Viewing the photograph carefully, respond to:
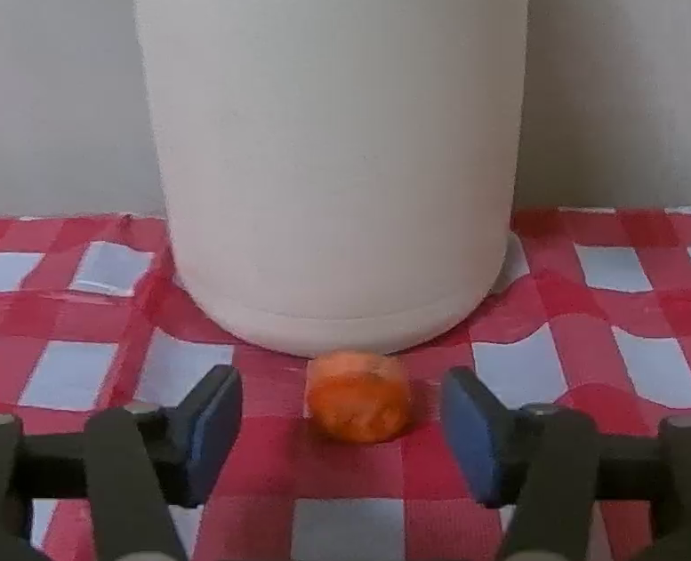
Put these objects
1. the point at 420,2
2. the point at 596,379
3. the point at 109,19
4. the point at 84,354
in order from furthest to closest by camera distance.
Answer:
the point at 109,19 → the point at 84,354 → the point at 596,379 → the point at 420,2

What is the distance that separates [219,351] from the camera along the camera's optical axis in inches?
8.98

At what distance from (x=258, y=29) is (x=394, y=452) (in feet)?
0.409

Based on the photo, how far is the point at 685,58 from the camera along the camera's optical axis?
29.4 centimetres

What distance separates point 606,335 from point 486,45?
10.6cm

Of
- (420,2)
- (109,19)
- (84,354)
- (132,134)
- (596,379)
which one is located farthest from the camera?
(132,134)

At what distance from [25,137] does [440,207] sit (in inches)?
9.95

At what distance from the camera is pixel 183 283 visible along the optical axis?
0.243 metres

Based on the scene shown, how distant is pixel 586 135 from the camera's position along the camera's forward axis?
0.321 metres

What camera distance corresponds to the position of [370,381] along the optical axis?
0.597 feet

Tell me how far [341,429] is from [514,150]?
0.356ft

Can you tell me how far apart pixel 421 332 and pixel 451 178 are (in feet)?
0.179

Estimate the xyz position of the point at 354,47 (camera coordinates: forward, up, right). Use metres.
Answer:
(0.163, 0.059, 0.002)

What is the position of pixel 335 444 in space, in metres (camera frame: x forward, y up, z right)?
(0.195, -0.049, -0.003)

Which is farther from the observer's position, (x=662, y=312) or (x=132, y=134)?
(x=132, y=134)

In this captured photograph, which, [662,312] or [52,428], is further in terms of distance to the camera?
[662,312]

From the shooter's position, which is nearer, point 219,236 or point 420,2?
point 420,2

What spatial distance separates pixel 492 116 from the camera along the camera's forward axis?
0.636ft

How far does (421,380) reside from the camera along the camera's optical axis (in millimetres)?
215

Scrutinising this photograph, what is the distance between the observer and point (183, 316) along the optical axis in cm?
23.8

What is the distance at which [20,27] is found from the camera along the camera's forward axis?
0.298 m

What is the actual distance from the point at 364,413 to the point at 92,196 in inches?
9.38

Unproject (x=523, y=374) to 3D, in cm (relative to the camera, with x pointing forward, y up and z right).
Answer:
(21.1, -3.1, 5.8)
